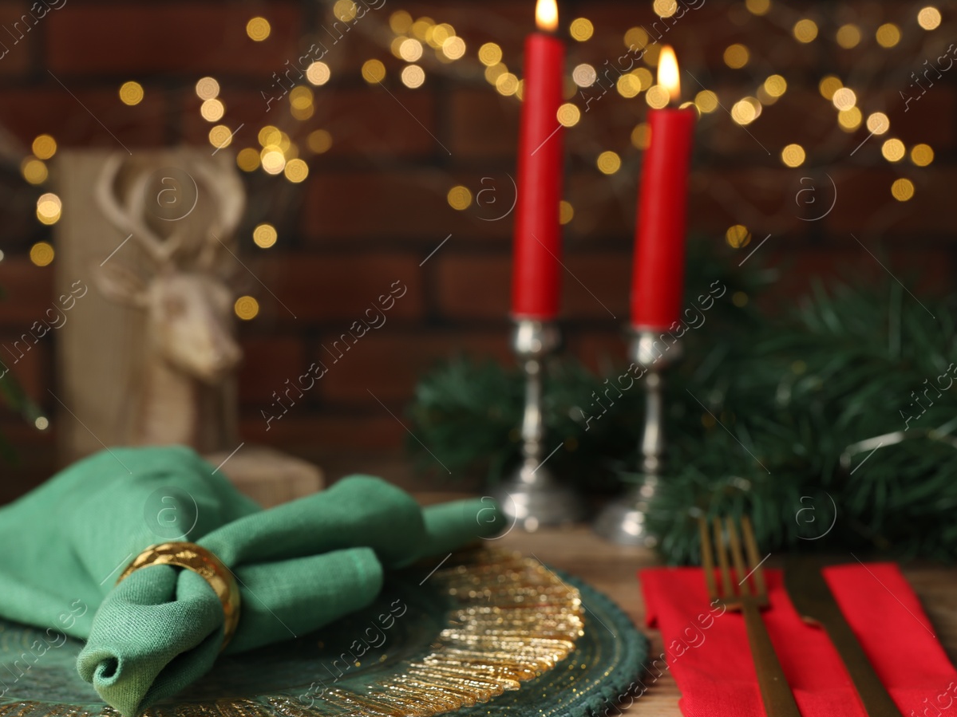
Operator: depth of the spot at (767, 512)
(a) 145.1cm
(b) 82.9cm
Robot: (b) 82.9cm
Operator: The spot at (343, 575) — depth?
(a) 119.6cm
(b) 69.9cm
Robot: (b) 69.9cm
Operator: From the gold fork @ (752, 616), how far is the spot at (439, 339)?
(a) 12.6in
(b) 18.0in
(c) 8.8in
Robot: (b) 18.0in
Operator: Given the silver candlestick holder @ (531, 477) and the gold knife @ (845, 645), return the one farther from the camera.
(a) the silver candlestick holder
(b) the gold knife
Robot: (a) the silver candlestick holder
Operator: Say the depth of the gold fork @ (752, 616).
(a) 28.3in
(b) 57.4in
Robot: (a) 28.3in
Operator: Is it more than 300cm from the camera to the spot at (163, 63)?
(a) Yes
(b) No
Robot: (b) No
